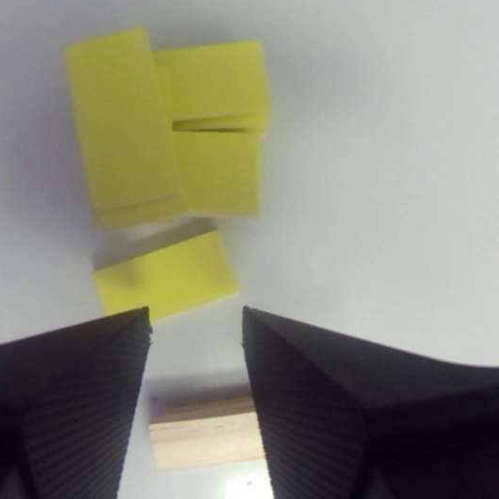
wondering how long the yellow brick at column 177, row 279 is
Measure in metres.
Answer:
About 0.041 m
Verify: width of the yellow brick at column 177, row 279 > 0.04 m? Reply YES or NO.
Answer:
NO
